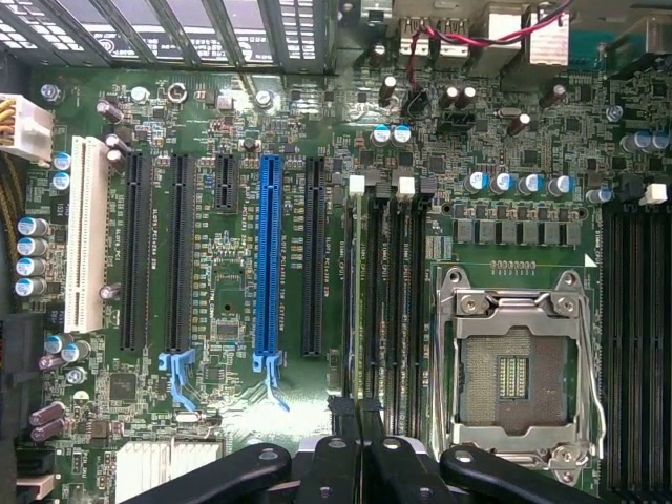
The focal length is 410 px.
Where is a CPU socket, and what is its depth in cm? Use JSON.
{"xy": [519, 373], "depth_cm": 19.7}
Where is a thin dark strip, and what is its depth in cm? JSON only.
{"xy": [357, 294], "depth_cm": 19.1}
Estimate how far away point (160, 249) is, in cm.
19.6
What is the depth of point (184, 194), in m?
0.19
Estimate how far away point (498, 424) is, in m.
0.20
